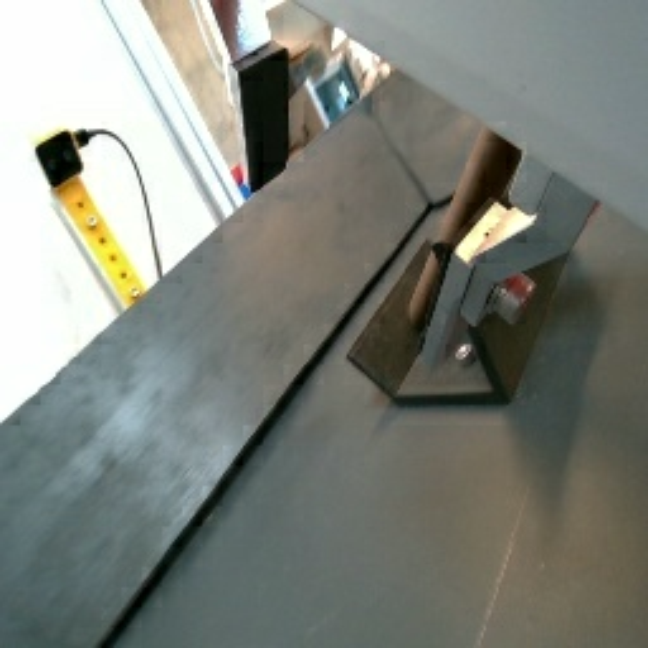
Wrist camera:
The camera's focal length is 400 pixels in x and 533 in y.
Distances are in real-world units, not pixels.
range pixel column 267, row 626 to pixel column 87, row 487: 8.6 inches.
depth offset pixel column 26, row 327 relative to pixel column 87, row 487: 5.8 inches.
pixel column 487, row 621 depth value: 5.5 inches.
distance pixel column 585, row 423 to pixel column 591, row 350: 1.5 inches.
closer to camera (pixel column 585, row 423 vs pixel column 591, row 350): Pixel column 585, row 423.
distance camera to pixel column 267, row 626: 8.0 inches.
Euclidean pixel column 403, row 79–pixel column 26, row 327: 23.0 inches.
